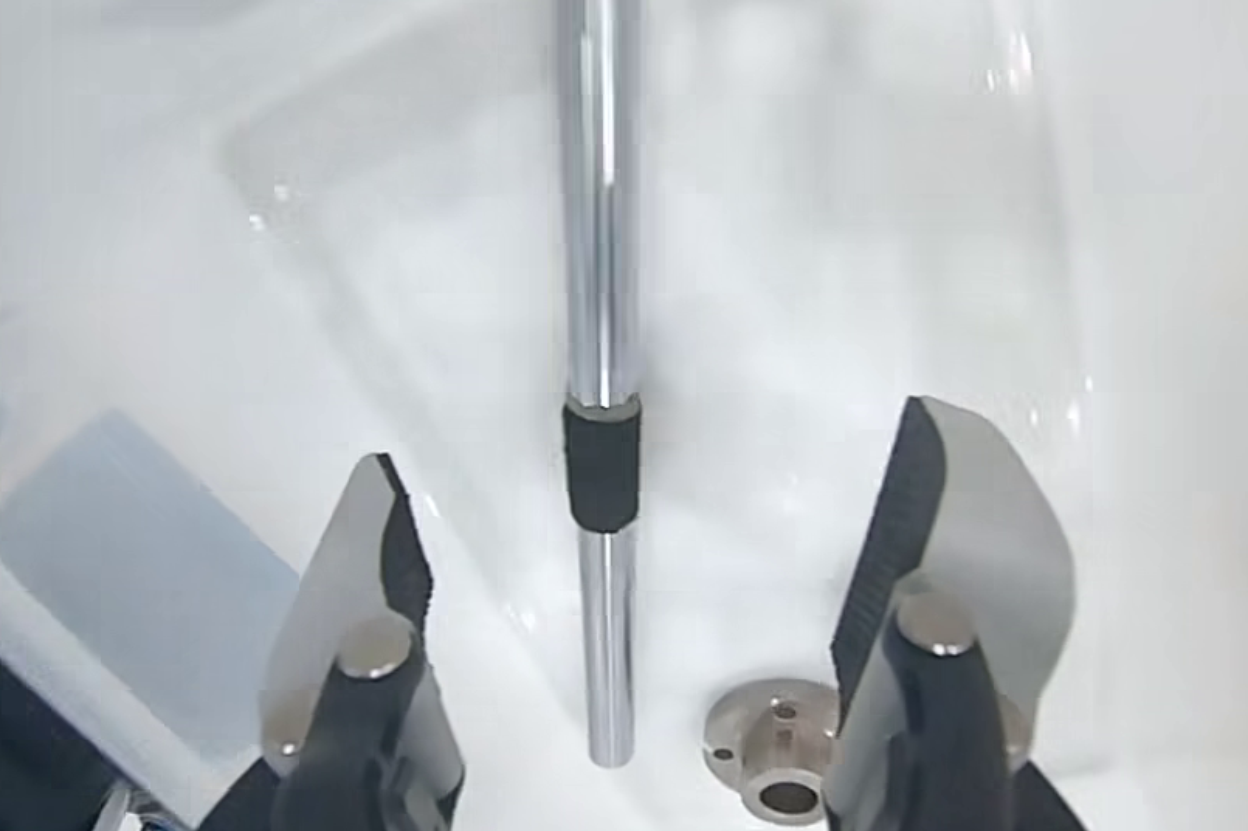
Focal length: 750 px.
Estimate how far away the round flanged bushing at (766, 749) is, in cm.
23.9
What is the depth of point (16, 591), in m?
0.271
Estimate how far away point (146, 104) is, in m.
0.170
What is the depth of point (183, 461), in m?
0.229
